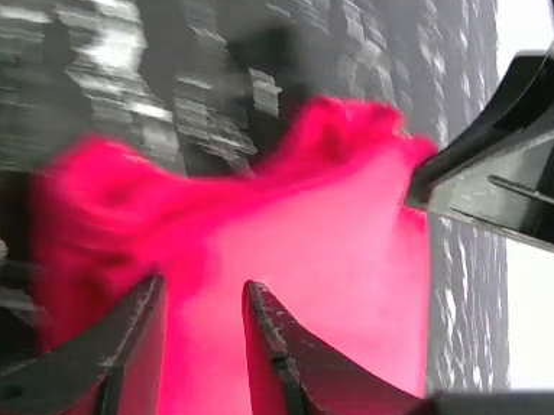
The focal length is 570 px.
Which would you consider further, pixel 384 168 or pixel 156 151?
pixel 384 168

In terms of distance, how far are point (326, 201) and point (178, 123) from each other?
2.70 inches

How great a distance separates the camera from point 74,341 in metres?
0.093

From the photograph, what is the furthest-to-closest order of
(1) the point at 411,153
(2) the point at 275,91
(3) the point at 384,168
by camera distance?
(1) the point at 411,153 → (3) the point at 384,168 → (2) the point at 275,91

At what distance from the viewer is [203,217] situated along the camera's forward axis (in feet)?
0.526

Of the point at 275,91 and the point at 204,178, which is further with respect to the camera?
the point at 275,91

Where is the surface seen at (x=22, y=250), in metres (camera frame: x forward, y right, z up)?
(0.126, -0.060, -0.010)

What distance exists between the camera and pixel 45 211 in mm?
130

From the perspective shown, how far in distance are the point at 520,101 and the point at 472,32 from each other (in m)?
0.252

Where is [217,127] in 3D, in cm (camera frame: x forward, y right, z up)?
(19.4, -2.1, 2.7)

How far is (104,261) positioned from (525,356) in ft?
2.589

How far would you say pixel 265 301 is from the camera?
12.4cm

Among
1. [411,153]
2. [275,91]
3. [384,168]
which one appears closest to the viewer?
[275,91]

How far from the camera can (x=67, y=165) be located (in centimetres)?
13.6

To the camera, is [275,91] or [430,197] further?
[430,197]

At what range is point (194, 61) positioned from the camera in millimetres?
182

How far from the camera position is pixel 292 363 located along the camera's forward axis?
88mm

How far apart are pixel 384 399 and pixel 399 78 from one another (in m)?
0.314

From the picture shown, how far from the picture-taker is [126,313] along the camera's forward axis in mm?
110

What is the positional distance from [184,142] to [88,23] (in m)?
0.049

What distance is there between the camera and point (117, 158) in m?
0.147

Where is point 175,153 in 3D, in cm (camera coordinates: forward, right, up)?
(17.4, -3.2, 1.7)

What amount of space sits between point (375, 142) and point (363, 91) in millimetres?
56
